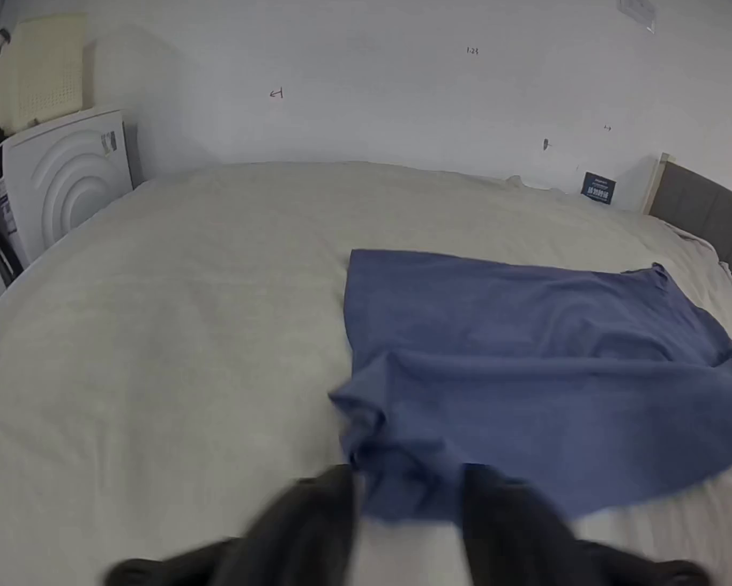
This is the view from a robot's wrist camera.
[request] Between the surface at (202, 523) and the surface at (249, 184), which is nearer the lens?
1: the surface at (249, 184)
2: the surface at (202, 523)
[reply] 2
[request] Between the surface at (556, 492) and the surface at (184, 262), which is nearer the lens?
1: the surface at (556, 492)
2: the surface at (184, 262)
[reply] 1
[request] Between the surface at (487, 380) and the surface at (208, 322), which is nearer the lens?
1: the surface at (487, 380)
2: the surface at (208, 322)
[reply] 1
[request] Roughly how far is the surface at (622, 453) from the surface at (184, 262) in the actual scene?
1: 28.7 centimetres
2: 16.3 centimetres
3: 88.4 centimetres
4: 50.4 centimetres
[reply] 4
